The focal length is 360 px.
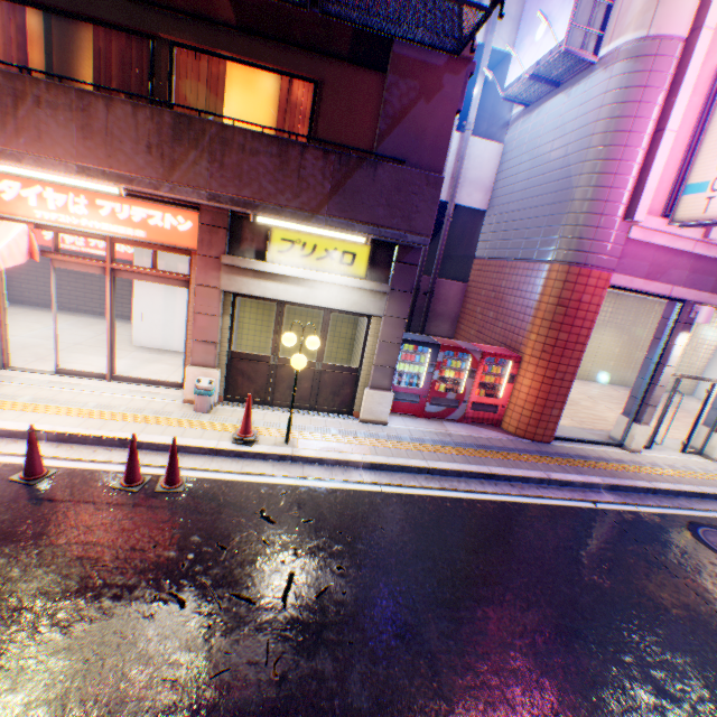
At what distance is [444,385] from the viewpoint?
30.9 ft

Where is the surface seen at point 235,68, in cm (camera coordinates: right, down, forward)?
(-247, -584, 723)

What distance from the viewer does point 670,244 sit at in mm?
8266

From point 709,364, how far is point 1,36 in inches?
1101

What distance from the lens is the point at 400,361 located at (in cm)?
978

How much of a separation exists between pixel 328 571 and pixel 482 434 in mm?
5941

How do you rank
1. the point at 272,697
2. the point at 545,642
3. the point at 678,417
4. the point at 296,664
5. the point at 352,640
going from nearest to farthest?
the point at 272,697 < the point at 296,664 < the point at 352,640 < the point at 545,642 < the point at 678,417

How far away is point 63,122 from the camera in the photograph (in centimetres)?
554

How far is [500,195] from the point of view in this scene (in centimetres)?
1168

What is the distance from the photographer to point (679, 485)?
853 cm

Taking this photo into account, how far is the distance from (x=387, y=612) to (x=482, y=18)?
799 centimetres

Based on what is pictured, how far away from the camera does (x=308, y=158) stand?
6109 millimetres

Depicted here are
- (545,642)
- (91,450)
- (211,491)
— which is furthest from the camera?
(91,450)

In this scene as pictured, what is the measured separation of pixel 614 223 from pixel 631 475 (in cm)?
590

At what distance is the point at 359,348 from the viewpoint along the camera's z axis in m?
10.3

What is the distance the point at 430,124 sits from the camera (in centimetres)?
632

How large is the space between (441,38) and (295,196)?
3.55m

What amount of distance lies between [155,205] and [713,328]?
2447 centimetres

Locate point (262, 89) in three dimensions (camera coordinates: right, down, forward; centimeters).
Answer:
(-197, -555, 739)

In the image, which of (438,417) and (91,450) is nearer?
(91,450)

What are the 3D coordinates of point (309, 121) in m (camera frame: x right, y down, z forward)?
(-0.98, -4.77, 7.22)

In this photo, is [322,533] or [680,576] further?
[680,576]

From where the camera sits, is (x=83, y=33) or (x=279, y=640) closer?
(x=279, y=640)
